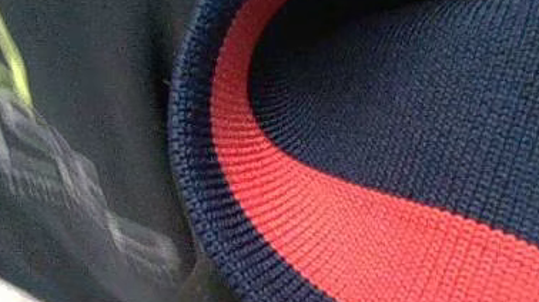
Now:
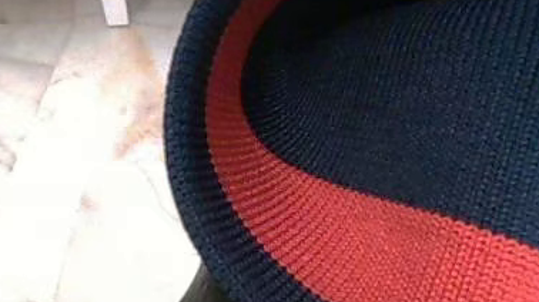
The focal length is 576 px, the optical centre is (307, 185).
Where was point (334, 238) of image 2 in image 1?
moved
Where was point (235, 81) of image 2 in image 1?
on the gripper
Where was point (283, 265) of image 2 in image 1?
moved
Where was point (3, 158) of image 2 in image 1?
out of view
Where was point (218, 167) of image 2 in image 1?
moved
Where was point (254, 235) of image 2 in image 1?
moved
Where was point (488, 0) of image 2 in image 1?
on the gripper
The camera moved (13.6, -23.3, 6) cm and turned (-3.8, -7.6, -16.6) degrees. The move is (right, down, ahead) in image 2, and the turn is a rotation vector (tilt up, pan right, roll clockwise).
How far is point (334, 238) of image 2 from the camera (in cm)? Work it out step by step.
Same point in image 1: it moved, so can't triangulate
Estimated depth ≈ 6.2 cm
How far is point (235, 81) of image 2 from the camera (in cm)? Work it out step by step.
Same point in image 1: it moves with the camera, so can't triangulate
Estimated depth ≈ 6.8 cm
